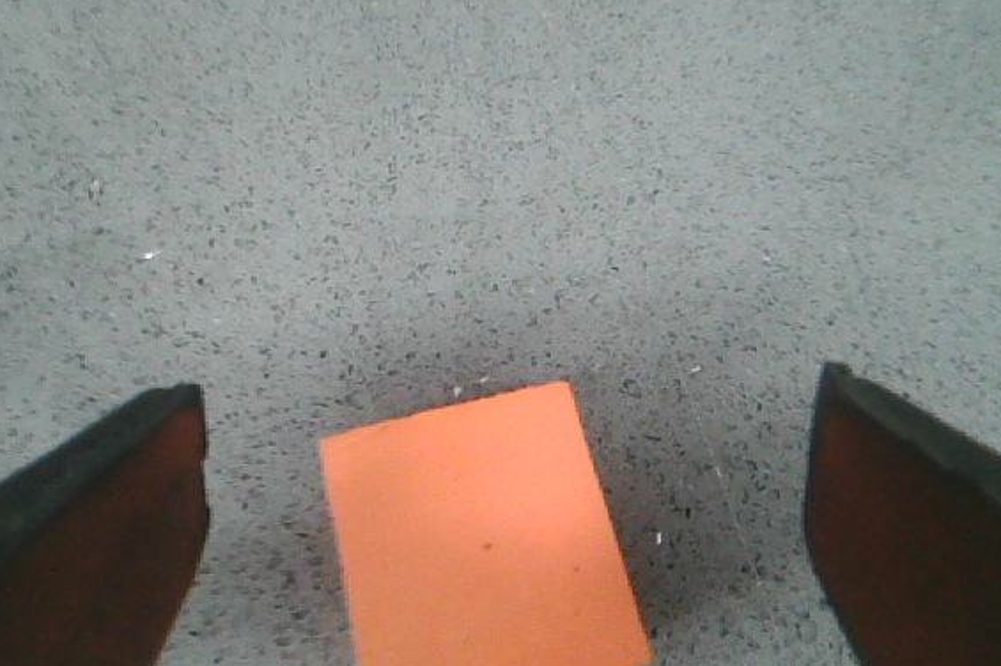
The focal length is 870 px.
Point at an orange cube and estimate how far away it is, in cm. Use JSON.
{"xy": [489, 594], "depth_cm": 18.2}
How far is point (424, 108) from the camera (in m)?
0.316
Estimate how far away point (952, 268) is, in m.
0.309
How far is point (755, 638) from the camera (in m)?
0.242
